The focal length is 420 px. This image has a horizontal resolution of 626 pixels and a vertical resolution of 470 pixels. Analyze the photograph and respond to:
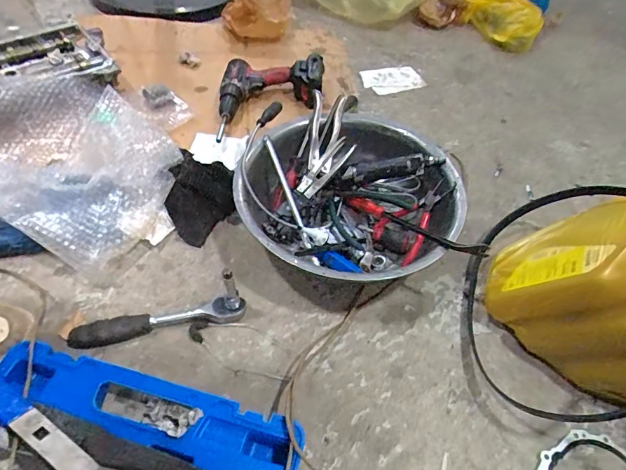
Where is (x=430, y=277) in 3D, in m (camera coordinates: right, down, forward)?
(0.200, 0.072, 0.706)

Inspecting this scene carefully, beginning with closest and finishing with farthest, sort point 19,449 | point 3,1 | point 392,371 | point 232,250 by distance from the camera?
point 19,449
point 392,371
point 232,250
point 3,1

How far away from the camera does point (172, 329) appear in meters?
0.608

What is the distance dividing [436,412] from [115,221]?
555mm

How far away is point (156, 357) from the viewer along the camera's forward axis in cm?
59.1

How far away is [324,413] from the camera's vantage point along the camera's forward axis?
560mm

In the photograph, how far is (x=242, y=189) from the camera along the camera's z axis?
2.170 feet

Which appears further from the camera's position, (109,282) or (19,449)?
(109,282)

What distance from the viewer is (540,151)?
39.09 inches

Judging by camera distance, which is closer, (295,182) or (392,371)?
(392,371)

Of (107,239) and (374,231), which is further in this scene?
(374,231)

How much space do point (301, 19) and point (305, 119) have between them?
593 millimetres

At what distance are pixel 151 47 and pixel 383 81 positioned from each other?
607 millimetres

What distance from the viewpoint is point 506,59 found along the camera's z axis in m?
1.246

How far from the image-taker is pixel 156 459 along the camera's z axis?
451 millimetres

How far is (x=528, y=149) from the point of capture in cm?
101.0

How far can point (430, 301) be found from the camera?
0.677 m

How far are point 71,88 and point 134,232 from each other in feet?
1.301

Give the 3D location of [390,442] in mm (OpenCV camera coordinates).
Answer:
(101, 271, 543)

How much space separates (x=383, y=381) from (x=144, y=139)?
57.0 centimetres

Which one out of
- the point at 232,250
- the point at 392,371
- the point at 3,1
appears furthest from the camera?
the point at 3,1

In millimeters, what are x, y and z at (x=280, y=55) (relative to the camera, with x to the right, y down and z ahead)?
(-87, -483, 1115)

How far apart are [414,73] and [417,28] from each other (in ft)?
0.974
